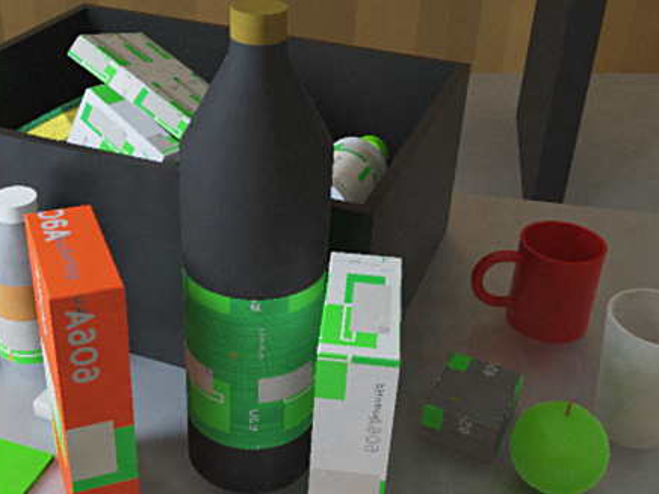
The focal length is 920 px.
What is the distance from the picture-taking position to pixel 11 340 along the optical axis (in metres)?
0.665

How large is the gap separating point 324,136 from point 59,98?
0.488 m

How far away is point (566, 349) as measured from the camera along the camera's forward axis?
29.85 inches

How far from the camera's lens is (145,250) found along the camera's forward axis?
2.168ft

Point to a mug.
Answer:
[547, 284]

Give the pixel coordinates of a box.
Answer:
(351,428)

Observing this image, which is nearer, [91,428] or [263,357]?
[91,428]

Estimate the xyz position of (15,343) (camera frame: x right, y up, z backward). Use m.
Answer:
(-0.232, -0.072, -0.666)

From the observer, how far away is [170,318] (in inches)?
26.98

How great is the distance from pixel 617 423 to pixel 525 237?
17.8 centimetres

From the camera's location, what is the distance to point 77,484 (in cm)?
52.0

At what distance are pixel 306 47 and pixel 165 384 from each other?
0.353 m

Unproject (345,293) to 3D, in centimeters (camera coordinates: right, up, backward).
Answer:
(0.8, -2.4, -48.0)

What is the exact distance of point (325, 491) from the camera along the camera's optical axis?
483 millimetres

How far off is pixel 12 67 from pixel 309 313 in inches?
17.35

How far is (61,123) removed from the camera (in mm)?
769

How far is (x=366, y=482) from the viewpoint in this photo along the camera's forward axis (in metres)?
0.477

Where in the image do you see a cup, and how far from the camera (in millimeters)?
(646, 369), 620 millimeters
